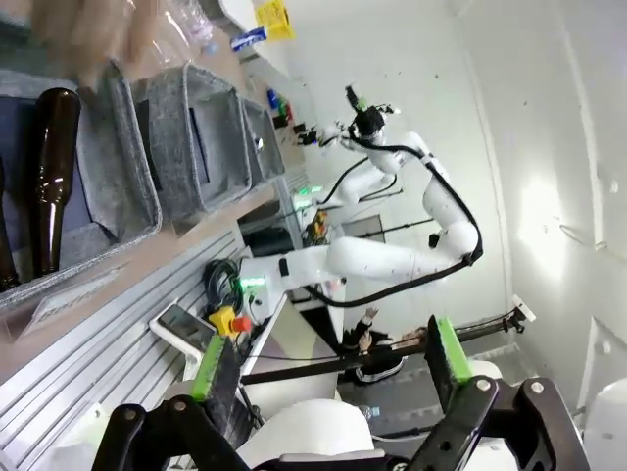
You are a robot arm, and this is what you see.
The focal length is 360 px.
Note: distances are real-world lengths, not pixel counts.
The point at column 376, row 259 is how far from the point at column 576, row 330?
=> 247.2 cm
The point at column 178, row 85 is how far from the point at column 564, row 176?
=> 263.8 cm
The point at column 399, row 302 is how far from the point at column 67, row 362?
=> 380.1 cm
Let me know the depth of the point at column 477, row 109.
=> 319.3 cm from the camera.
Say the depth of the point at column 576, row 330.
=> Depth: 226.2 cm.
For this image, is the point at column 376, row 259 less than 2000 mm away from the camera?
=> Yep
